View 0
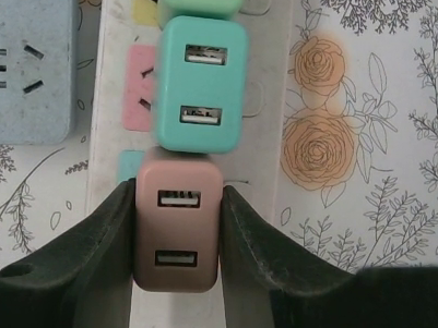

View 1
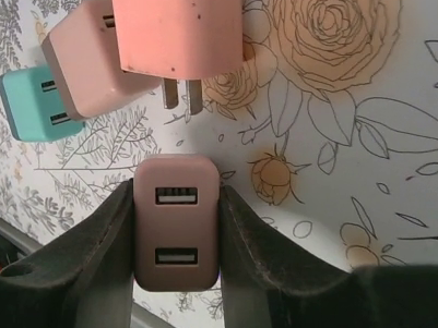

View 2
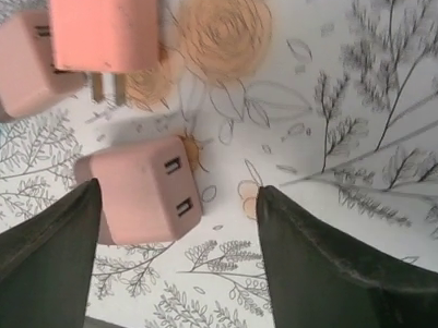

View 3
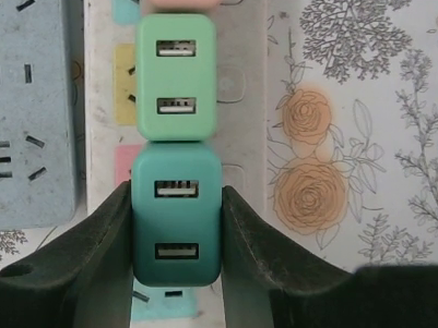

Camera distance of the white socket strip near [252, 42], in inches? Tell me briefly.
Approximately 7.2in.

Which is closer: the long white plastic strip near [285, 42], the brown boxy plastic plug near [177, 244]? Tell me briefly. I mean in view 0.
The brown boxy plastic plug, it seems.

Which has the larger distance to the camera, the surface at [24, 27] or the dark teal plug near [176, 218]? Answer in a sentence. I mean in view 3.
The more distant is the surface at [24, 27].

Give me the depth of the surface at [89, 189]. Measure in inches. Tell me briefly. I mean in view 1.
Maybe 10.1in.

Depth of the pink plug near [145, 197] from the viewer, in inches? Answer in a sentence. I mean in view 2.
The camera is 6.6in from the pink plug near [145, 197].

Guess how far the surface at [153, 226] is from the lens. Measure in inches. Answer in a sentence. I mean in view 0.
The depth is 5.0in.

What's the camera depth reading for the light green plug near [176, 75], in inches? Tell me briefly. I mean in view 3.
Roughly 5.3in.

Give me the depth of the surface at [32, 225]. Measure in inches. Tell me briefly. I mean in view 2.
3.9in, roughly.

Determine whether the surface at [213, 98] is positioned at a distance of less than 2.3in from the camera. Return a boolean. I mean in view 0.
false

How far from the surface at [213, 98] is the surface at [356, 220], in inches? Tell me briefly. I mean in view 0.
~5.1in

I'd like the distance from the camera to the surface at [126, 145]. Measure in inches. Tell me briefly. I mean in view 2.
Roughly 7.5in from the viewpoint.

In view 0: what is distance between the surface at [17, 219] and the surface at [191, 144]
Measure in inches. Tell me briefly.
Straight line: 4.3in.

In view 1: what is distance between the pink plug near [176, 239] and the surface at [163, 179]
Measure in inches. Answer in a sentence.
It comes to 0.7in.

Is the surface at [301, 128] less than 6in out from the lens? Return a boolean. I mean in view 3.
false

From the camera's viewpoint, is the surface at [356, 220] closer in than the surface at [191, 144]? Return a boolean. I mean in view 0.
false

